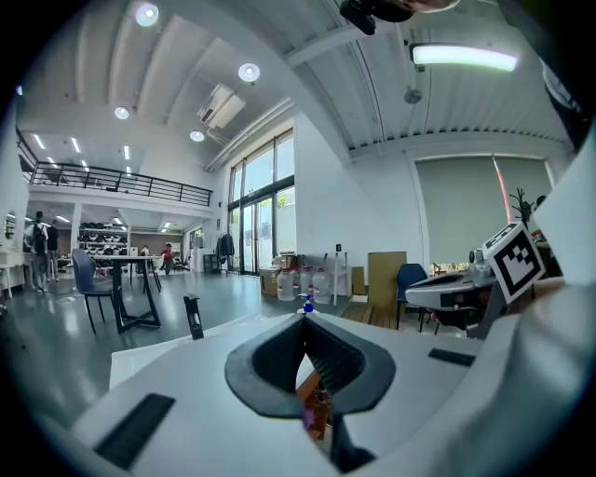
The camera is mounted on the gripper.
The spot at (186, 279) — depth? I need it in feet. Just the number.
11.7
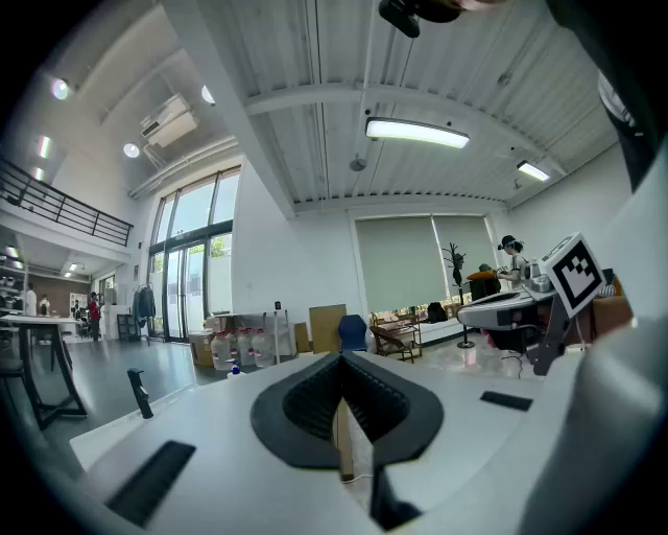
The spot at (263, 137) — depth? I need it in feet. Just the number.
4.0
